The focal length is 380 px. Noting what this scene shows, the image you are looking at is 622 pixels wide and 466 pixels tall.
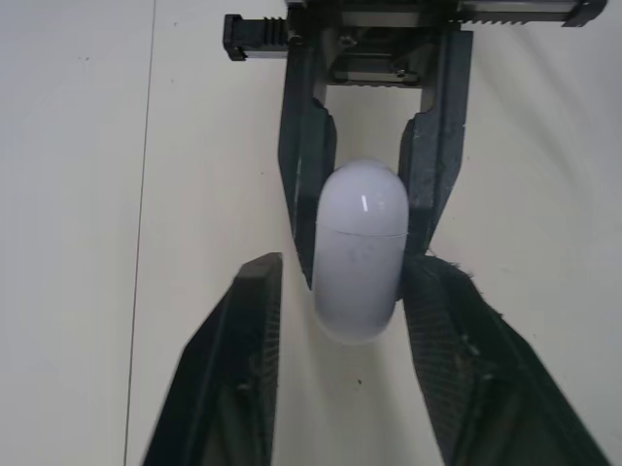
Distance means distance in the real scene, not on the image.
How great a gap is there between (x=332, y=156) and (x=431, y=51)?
0.133 ft

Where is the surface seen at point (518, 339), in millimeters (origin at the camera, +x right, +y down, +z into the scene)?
(36, 19, 65)

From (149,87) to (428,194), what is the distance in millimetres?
319

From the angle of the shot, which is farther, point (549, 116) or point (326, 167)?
point (549, 116)

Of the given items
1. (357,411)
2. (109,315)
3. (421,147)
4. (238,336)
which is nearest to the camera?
(238,336)

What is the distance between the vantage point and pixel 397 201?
0.083 m

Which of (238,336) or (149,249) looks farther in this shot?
(149,249)

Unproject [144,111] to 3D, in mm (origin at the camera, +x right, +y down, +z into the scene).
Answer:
(-143, -103, 326)

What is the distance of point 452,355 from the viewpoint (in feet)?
0.216

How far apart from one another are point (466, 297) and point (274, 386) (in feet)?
0.131

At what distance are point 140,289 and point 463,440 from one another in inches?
9.36

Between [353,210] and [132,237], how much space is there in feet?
0.785

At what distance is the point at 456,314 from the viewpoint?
67 mm

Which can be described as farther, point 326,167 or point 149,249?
point 149,249

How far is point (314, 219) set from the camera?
0.336ft

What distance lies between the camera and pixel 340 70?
126 mm

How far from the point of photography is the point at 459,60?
0.100 m

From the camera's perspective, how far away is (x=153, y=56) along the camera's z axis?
0.352 m

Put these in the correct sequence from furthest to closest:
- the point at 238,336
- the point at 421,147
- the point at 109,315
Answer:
the point at 109,315 → the point at 421,147 → the point at 238,336

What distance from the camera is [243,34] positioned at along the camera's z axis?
12.1 centimetres

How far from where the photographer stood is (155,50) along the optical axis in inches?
13.95

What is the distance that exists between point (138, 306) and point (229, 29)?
19.5 cm

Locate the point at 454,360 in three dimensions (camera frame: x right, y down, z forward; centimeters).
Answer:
(2.4, 2.2, 6.5)
